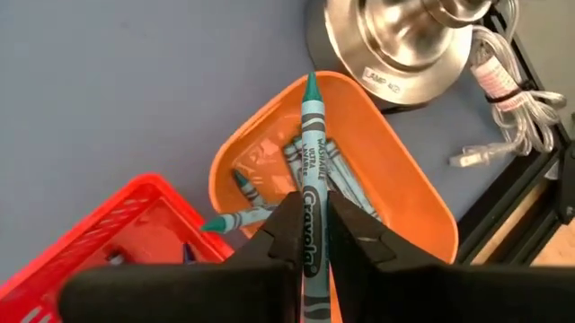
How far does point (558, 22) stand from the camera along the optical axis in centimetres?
29.6

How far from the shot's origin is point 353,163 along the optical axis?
222 millimetres

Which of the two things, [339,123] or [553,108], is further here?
[553,108]

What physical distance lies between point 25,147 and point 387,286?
20.5cm

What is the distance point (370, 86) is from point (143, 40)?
5.95 inches

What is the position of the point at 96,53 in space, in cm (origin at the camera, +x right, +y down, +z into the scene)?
(-11.6, -6.7, 17.7)

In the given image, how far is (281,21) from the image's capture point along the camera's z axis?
8.35 inches

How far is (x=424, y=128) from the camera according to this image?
0.823ft

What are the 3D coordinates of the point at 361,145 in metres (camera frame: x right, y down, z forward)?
(0.051, -0.012, 0.200)

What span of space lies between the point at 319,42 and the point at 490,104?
17.1 centimetres

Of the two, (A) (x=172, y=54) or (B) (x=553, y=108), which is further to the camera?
(B) (x=553, y=108)

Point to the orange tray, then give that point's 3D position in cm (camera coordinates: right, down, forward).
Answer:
(395,180), at (7.4, 1.2, 19.7)

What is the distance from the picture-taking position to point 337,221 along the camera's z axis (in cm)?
8.6

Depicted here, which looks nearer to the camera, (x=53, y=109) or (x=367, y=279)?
(x=367, y=279)

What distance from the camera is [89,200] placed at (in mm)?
176

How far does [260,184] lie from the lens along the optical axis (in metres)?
0.206

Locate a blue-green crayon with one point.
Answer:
[312,170]

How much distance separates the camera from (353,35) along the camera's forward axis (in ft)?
0.632

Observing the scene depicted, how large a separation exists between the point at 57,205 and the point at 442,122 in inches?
11.50
